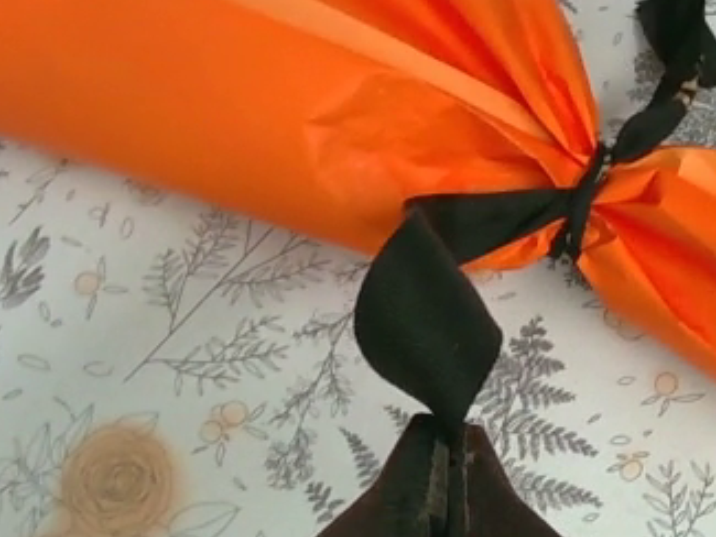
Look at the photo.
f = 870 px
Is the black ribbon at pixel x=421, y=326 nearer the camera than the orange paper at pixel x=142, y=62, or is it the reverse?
The black ribbon is in front.
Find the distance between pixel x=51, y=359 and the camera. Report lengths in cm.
Roughly 33.2 cm.
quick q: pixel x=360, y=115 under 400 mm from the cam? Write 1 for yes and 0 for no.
1
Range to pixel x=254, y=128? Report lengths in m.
0.294 m or so.
